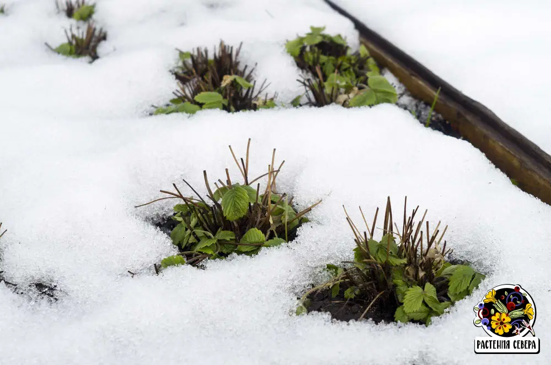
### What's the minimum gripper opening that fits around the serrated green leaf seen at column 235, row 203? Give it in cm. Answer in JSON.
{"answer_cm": 3.4}

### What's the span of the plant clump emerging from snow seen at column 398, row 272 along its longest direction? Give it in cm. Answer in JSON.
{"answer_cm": 22.1}

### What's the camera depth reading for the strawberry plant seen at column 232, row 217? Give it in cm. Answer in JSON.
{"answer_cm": 80.6}

